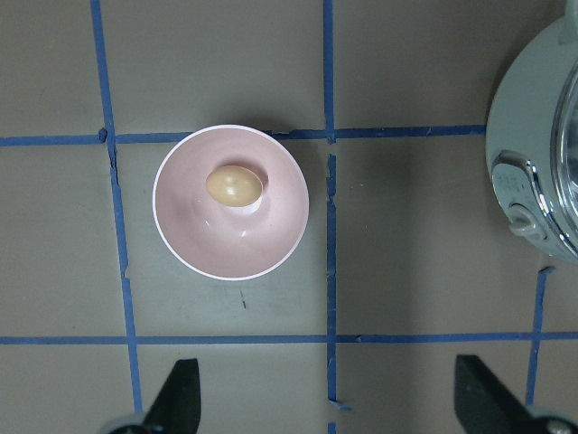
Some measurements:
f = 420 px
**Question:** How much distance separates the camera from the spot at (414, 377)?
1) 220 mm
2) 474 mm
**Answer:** 2

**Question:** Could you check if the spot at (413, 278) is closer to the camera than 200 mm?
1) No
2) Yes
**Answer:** 1

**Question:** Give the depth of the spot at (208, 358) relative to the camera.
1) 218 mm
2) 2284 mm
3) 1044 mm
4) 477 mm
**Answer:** 4

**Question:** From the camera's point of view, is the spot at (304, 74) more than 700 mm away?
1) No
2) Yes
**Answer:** 1

